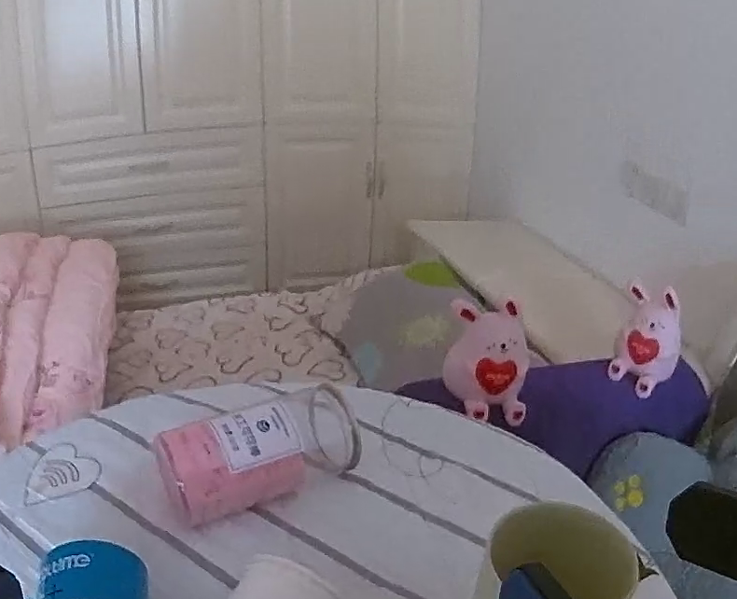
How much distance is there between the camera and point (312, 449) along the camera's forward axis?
15.24 inches

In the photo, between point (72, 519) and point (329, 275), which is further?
point (329, 275)

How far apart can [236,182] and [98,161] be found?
1.562 ft

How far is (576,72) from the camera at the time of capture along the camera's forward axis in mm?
1516

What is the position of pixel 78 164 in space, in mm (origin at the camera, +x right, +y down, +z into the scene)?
(-931, -484, 1710)

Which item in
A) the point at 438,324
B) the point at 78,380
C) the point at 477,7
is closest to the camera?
the point at 78,380

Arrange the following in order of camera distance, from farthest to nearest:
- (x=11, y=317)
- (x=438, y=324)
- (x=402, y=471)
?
(x=438, y=324)
(x=11, y=317)
(x=402, y=471)

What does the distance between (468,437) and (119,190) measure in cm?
167.9

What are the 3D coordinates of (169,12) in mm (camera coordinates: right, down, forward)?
(-585, -960, 1628)

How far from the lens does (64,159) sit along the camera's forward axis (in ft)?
5.54

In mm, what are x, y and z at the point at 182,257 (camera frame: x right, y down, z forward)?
(-646, -157, 1954)

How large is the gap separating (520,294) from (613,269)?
331 mm

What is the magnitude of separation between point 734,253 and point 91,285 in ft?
4.78

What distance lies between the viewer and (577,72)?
1.52 metres

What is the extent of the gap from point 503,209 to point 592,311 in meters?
0.74

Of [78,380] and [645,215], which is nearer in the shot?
[78,380]

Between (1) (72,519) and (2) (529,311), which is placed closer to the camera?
(1) (72,519)

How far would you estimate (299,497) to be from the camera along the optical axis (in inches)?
15.29

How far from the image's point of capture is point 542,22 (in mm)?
1613

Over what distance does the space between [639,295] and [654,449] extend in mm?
243

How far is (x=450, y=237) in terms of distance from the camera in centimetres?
171.6

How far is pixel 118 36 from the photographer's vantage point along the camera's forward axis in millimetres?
1603

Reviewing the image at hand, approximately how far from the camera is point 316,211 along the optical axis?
6.750ft
